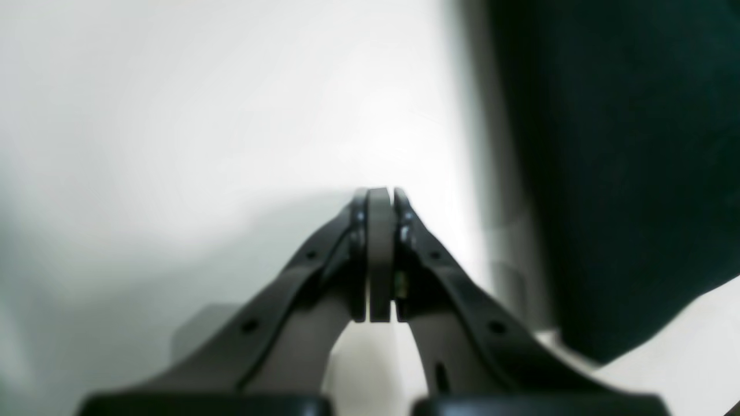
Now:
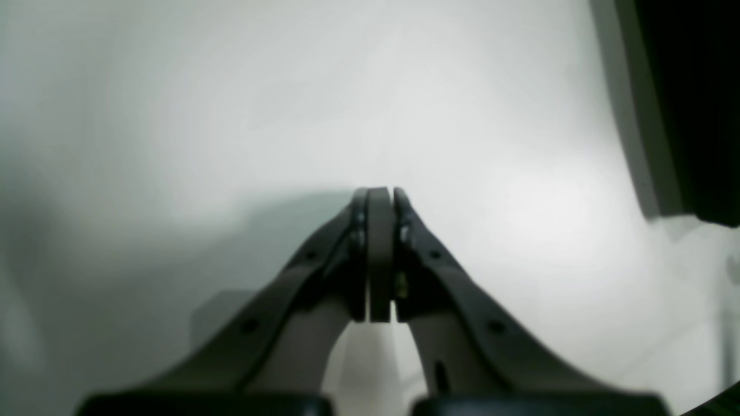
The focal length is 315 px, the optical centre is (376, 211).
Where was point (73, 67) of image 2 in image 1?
out of view
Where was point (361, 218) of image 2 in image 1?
on the gripper
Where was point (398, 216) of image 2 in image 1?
on the gripper
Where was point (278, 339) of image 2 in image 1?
on the gripper
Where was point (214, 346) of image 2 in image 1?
on the gripper
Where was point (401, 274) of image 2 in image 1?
on the gripper
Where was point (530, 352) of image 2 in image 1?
on the gripper
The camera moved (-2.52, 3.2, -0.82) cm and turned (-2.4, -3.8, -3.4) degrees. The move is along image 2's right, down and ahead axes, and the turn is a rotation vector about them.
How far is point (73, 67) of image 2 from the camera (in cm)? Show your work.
In image 1: out of view, so can't triangulate
Estimated depth ≈ 13.2 cm
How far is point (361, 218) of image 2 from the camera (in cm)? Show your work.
In image 1: it moves with the camera, so can't triangulate
Estimated depth ≈ 10.0 cm
